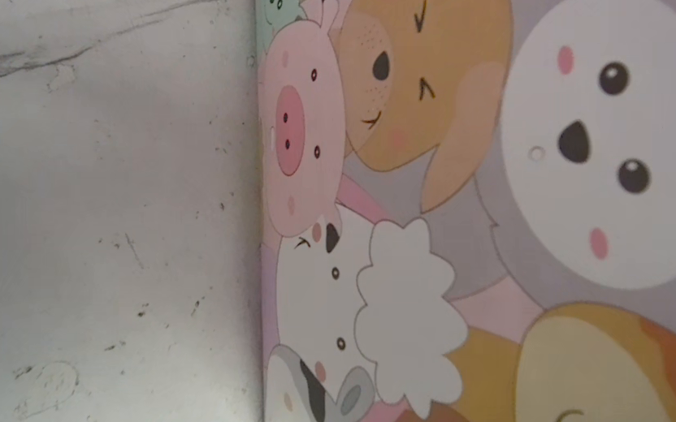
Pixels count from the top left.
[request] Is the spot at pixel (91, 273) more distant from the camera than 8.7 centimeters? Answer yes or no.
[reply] Yes.
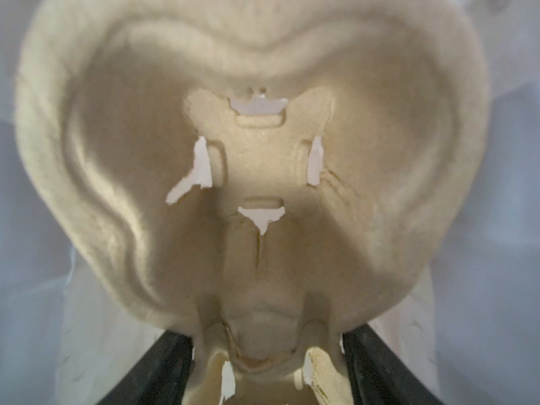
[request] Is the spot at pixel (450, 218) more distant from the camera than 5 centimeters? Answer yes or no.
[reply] Yes.
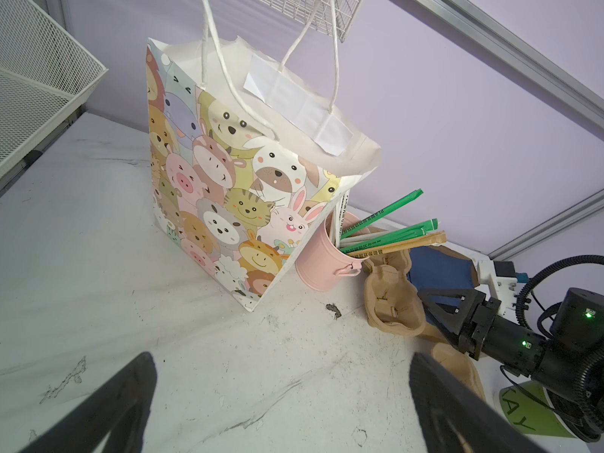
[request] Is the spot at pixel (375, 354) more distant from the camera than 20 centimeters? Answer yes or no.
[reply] Yes.
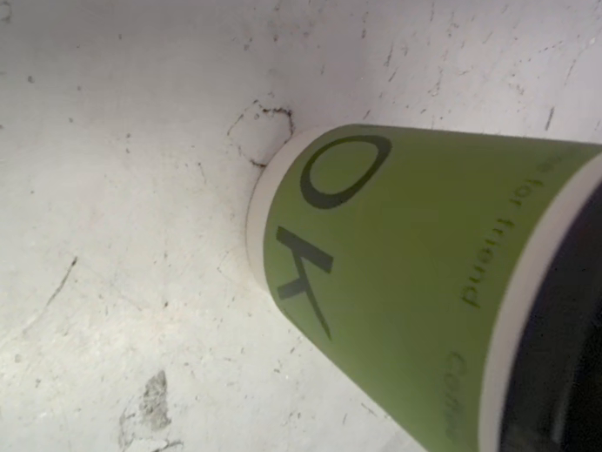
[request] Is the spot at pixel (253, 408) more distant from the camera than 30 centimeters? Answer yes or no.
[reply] No.
